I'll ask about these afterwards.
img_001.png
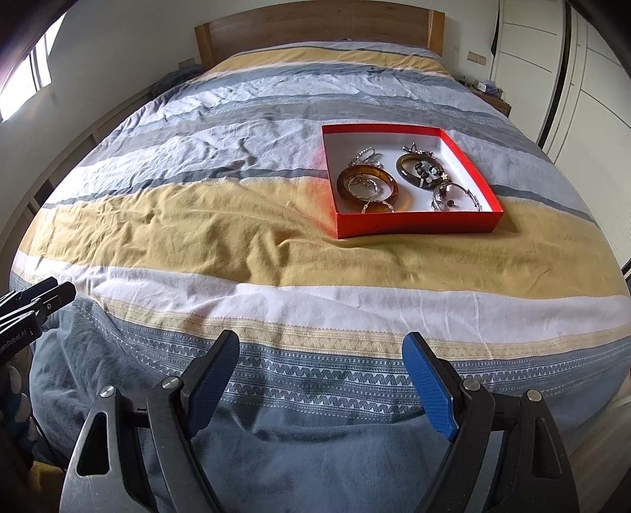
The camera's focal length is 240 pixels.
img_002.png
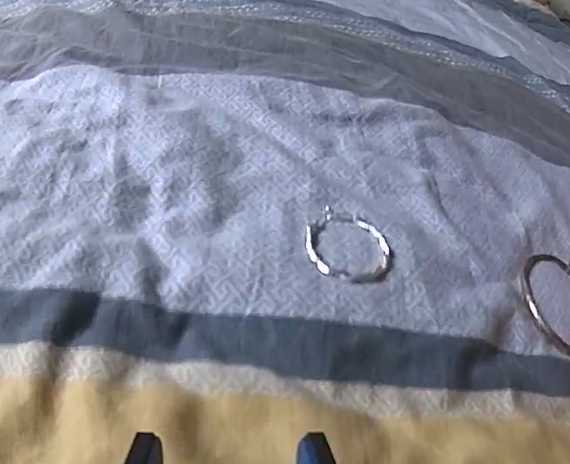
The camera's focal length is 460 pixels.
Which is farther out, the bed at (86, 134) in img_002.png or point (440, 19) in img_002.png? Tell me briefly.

It would be point (440, 19) in img_002.png.

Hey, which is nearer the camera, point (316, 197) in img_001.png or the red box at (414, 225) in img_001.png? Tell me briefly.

The red box at (414, 225) in img_001.png is closer.

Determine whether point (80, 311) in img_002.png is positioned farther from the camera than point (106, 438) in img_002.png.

yes

